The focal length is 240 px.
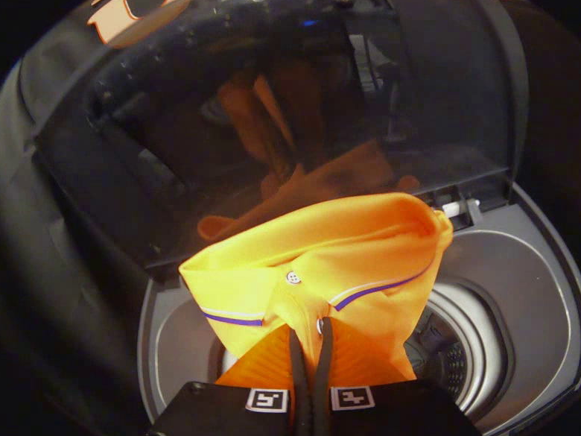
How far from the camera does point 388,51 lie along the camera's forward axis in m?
0.286

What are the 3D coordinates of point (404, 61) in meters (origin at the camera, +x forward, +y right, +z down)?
(0.296, 0.192, -0.320)

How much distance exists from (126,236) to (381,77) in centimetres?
75.7

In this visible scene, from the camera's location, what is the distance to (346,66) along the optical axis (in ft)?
1.049

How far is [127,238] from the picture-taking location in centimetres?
57.5

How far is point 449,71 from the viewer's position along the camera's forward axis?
0.945ft

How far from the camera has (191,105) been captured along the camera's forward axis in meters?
0.377

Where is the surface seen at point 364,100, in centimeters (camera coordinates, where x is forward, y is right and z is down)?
(36.4, 12.7, -24.2)

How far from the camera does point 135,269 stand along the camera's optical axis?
0.563 m

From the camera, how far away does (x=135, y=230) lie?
1.903ft

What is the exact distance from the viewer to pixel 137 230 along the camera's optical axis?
58.2cm
